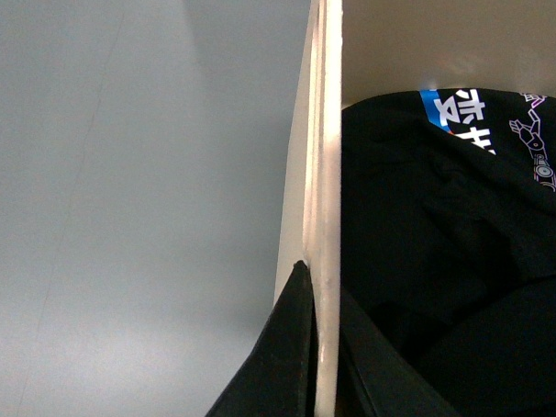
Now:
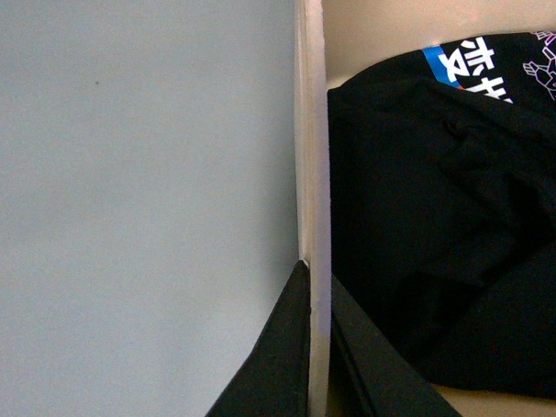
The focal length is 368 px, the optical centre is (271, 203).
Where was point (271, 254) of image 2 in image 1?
hidden
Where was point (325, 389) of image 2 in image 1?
on the gripper
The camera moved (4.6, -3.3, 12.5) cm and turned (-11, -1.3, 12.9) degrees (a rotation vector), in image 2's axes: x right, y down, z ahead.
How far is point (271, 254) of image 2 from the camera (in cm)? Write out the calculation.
Match in image 1: hidden, so can't triangulate
Depth by eye ≈ 30.5 cm
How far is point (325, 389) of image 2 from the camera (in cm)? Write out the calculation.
Match in image 1: it moves with the camera, so can't triangulate
Depth by eye ≈ 7.4 cm
